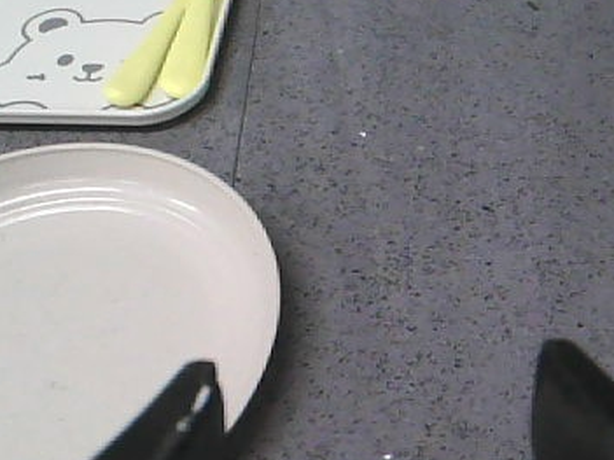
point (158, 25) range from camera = 50.4 cm.
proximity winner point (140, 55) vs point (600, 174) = Point (600, 174).
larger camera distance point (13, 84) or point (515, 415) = Point (13, 84).
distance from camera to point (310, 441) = 32.9 cm.
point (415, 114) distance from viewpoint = 45.0 cm.
